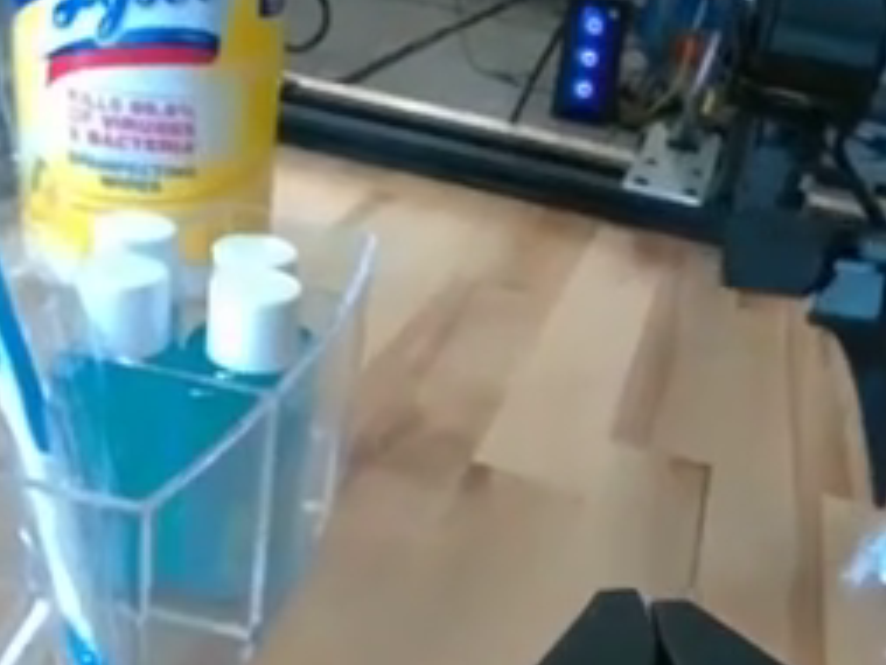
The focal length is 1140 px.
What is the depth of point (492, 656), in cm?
32.6
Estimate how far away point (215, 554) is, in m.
0.295
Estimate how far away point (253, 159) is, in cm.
48.1
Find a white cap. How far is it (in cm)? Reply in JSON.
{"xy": [250, 292], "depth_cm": 28.2}
